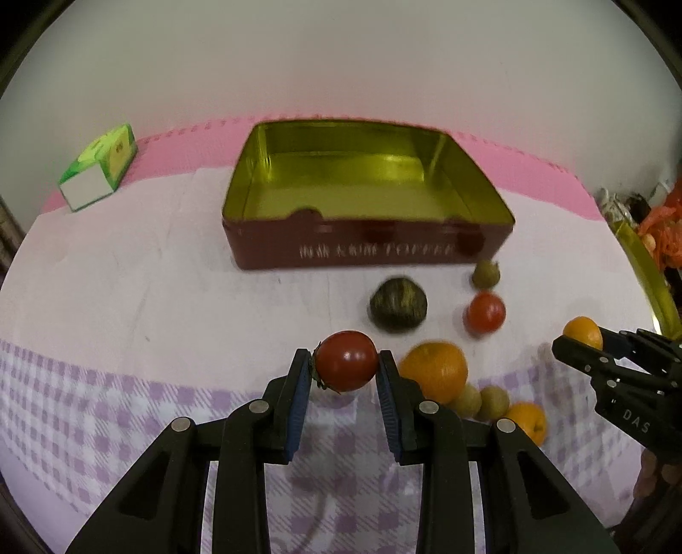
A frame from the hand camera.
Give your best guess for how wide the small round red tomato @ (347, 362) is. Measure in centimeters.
Probably around 2.9 centimeters.
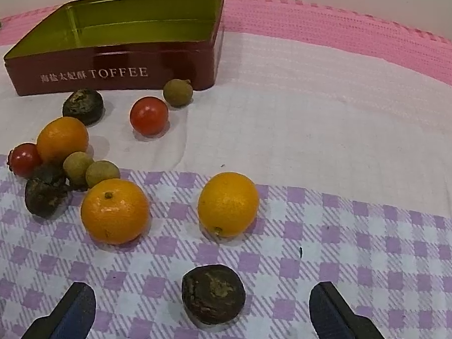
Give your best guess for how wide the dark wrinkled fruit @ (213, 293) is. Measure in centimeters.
Probably around 3.3 centimeters.
